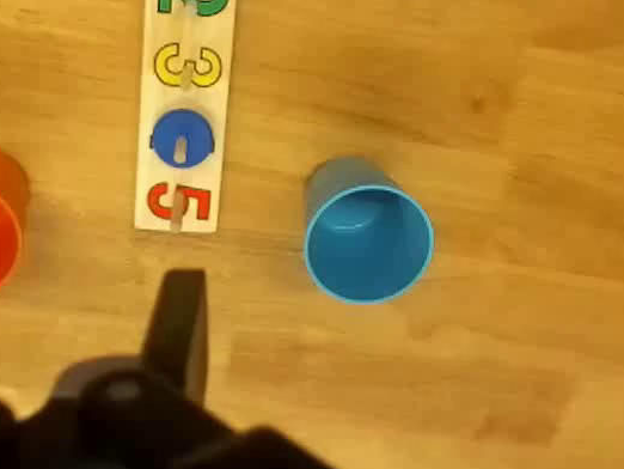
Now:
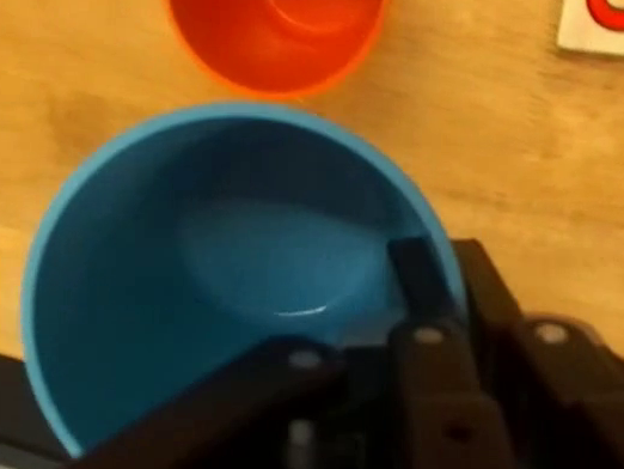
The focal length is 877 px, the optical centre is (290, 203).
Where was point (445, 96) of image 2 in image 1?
[73, 254]
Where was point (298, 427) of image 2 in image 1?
on the gripper
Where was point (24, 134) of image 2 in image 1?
out of view
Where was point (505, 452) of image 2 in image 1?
on the gripper
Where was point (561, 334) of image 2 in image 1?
on the gripper
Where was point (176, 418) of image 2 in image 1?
on the gripper
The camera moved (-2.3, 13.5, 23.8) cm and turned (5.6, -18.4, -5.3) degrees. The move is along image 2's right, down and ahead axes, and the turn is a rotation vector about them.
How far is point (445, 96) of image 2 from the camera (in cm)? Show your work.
Same point in image 1: (73, 254)
Lens distortion: small
With the camera's turn undone = (73, 254) rotated by (-5.6, 18.4, 5.3) degrees = (351, 332)
Shift in y = 332 - 96 = 236 px
Pixels from centre = 332 - 203 = 129 px
Depth = (focal length * move down - pixels from centre * move ahead) / shift = (877 * 13.5 - 129 * 23.8) / 236 = (11839.5 - 3070.2) / 236 = 8769.3 / 236 = 37.2 cm
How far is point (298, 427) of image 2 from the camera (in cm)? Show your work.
Same point in image 1: it moves with the camera, so can't triangulate
Depth by eye: about 11.3 cm
